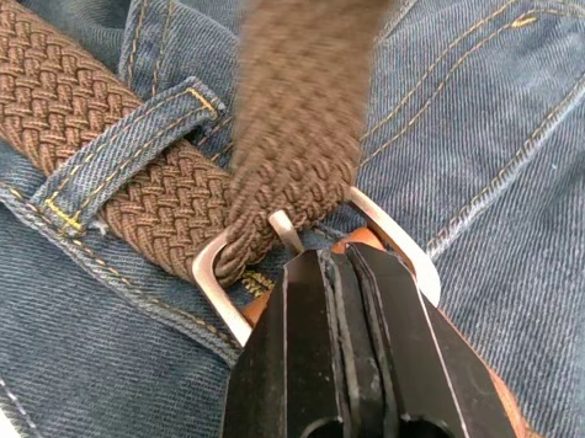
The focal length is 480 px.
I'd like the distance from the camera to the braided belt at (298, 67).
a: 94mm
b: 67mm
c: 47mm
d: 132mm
a
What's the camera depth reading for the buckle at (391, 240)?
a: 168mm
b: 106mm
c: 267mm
b
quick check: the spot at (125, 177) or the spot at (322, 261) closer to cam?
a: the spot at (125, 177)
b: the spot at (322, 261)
b
